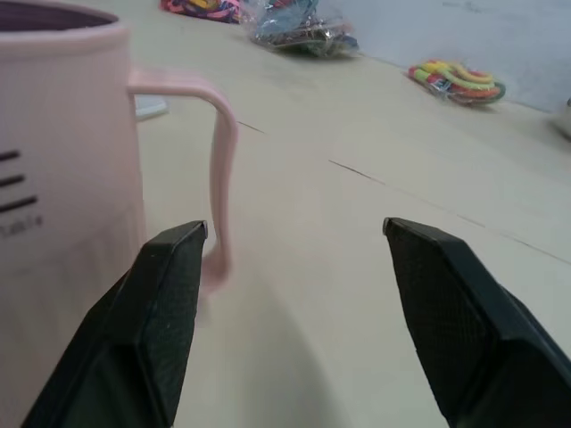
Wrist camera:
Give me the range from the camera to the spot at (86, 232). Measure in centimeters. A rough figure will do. Its depth is about 8 centimeters.
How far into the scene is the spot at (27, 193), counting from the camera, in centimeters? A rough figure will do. It's roughly 7 centimeters from the lens.
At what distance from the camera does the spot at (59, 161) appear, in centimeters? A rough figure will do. The depth is 7 centimeters.
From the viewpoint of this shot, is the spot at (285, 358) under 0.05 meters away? no
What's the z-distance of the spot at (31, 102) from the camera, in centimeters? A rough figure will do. It's roughly 7 centimeters from the lens.
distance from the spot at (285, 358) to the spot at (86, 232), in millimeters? Estimated: 84 millimeters.
